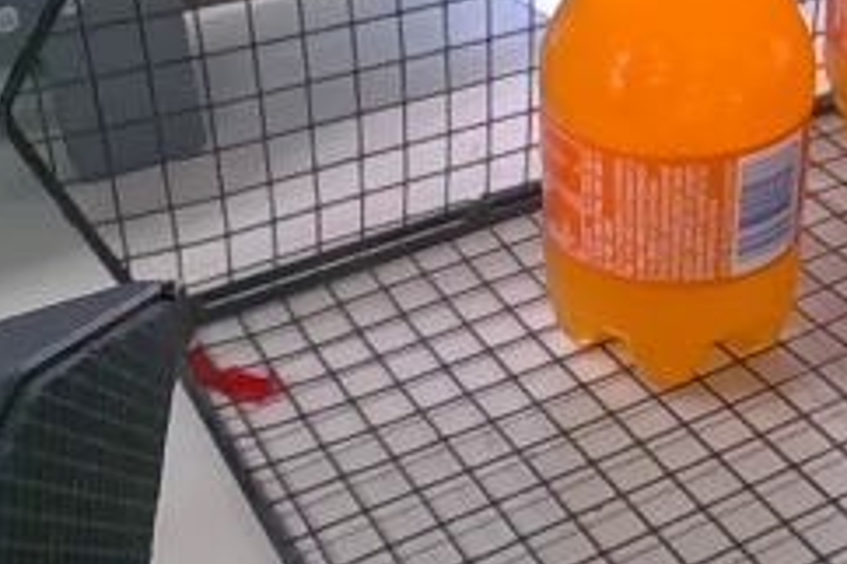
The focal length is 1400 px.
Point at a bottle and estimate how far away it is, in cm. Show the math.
Position in the image: (673, 61)
Edge pixels: (559, 11), (800, 16)
Size in the image = √((800 - 559)² + (16 - 11)²) = 241 px
Physical size ≈ 5.1 cm
Distance from the camera = focal length · physical size / size in the image = 1400 · 5.1 / 241 = 29.6 cm
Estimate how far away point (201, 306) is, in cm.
36.5
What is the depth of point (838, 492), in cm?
30.1
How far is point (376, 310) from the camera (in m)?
0.365
